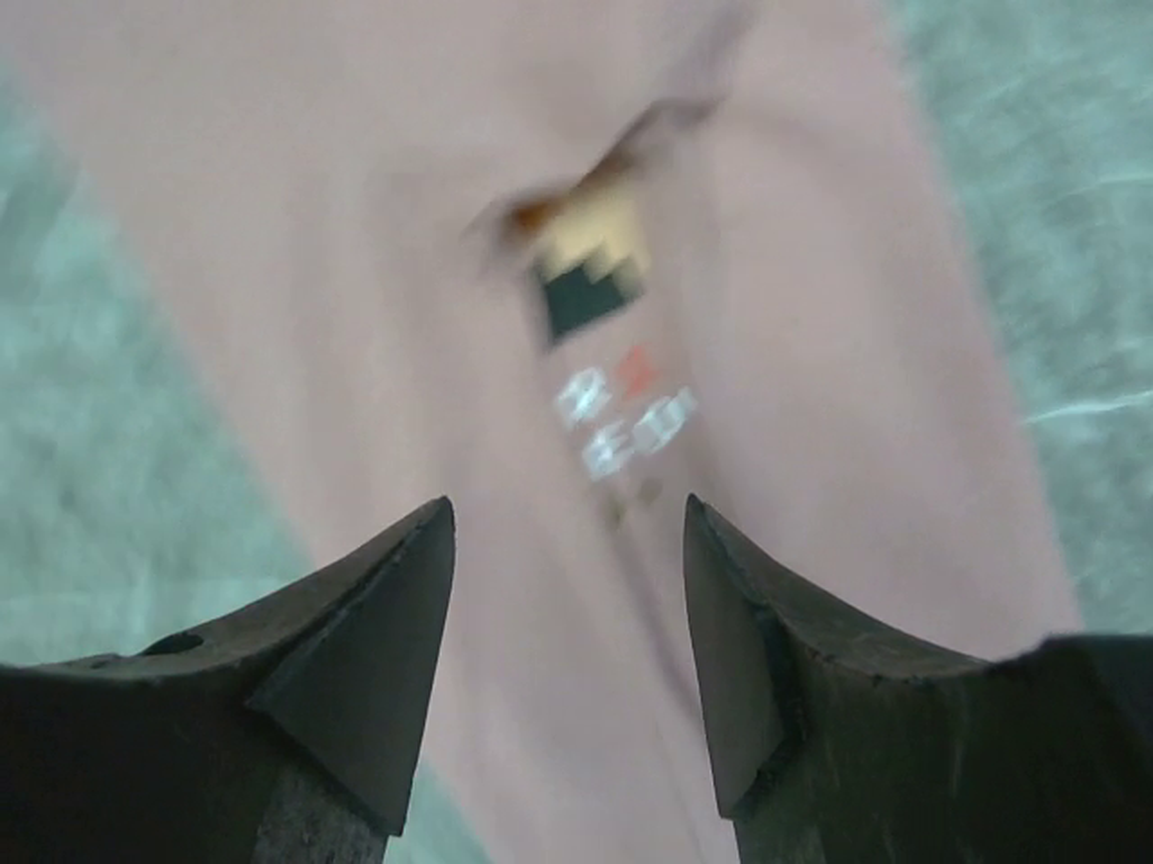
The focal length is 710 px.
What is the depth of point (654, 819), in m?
0.288
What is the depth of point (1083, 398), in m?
0.249
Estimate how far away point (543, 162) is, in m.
0.220
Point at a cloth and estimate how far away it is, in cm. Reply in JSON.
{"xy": [301, 197], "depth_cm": 21.9}
